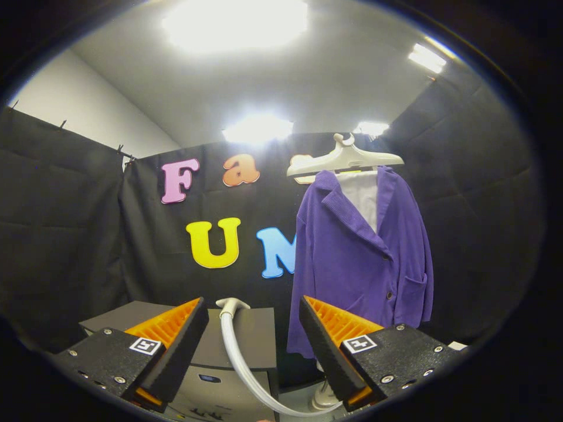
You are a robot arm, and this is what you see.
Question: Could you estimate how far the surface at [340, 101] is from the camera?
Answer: about 208.8cm

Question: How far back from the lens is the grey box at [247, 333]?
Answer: about 35.5cm

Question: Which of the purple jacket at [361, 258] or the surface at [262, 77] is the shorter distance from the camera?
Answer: the purple jacket at [361, 258]

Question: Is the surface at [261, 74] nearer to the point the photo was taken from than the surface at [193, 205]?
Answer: no

